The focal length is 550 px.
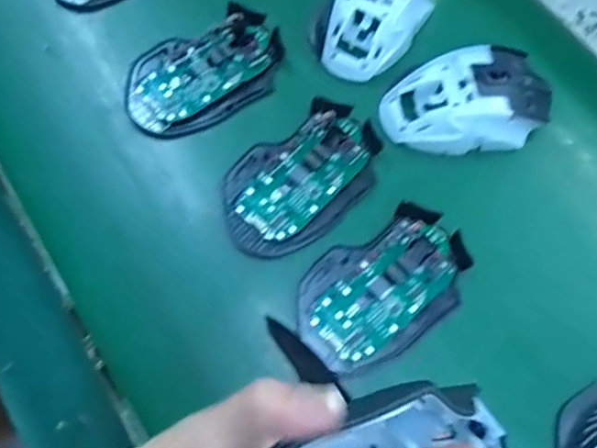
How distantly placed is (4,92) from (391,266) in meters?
0.291

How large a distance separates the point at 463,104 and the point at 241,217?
160mm

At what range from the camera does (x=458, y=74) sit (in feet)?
1.177

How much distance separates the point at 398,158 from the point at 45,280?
0.771 feet

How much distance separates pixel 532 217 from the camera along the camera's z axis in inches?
14.36

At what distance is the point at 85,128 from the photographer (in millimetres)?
376

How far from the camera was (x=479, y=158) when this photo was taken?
37.4cm

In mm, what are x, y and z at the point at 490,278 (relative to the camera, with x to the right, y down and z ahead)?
(124, 35, 354)

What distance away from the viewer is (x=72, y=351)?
329 mm

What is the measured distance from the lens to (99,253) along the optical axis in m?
0.347

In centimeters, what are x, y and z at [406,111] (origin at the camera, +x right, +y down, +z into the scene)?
(7.5, -7.7, 37.6)

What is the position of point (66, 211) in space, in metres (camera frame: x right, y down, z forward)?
(-0.148, -0.008, 0.357)

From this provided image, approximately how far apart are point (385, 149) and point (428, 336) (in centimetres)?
12.3

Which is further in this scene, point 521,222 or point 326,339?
point 521,222

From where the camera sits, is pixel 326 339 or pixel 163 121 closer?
pixel 326 339

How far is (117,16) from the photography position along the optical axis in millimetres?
406

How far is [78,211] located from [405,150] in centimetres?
21.7

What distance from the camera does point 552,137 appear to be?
377 mm

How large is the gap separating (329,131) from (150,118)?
12.0 centimetres

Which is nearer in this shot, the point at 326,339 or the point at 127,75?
the point at 326,339

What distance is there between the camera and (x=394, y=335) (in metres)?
0.324
